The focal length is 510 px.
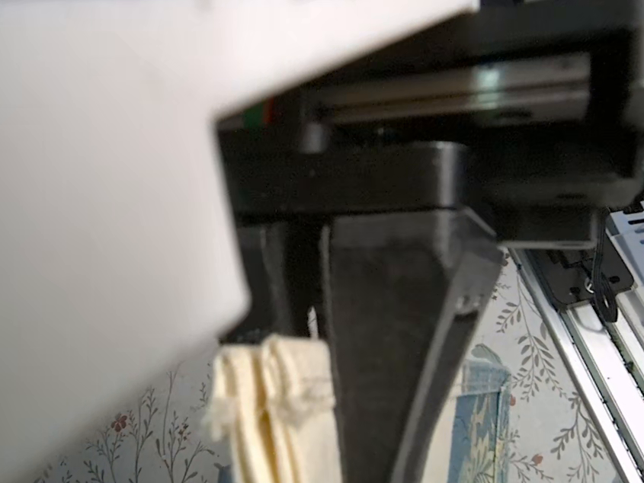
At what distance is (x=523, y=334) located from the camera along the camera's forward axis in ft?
1.437

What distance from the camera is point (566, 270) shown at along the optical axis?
0.455 meters

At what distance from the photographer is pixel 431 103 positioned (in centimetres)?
7.7

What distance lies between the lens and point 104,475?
0.408 m

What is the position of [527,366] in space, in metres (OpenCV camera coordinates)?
(0.169, 0.097, 0.423)

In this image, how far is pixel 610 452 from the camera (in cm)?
38.4

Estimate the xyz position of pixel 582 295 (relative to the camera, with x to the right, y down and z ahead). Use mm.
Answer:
(222, 45, 442)

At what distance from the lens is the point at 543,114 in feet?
0.249

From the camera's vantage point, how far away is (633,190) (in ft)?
0.276

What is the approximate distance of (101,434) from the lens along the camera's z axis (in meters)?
0.426

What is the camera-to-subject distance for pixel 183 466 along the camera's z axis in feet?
1.331

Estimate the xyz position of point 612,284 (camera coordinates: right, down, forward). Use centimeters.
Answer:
(24.7, 3.5, 44.2)
